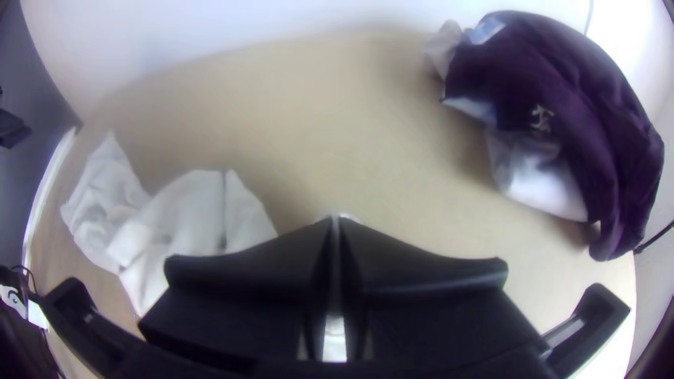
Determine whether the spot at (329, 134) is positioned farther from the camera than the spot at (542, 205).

yes

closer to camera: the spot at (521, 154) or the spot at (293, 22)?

spot at (521, 154)

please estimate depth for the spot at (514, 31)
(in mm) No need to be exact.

159

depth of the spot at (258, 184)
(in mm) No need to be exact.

216

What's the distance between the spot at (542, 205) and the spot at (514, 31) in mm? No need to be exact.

162

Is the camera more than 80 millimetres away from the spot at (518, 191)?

yes

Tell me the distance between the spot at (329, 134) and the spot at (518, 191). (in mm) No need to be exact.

182

